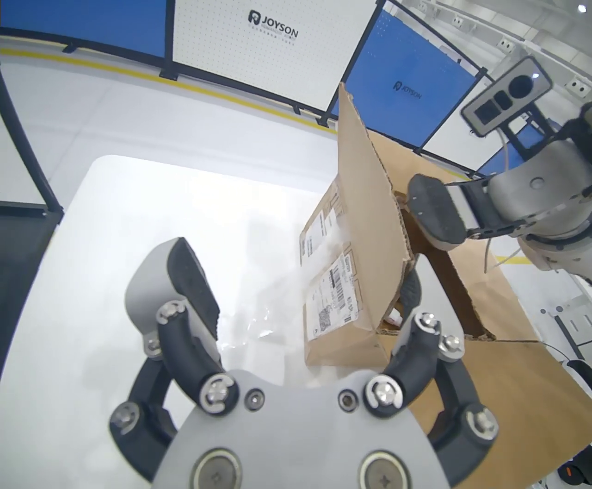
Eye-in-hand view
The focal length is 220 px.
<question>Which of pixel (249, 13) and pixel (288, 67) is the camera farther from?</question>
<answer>Pixel (288, 67)</answer>
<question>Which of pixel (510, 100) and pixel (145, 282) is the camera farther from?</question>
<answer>Pixel (510, 100)</answer>
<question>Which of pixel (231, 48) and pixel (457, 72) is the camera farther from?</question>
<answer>Pixel (457, 72)</answer>
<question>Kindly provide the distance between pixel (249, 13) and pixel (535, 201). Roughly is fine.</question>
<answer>About 2.3 m</answer>
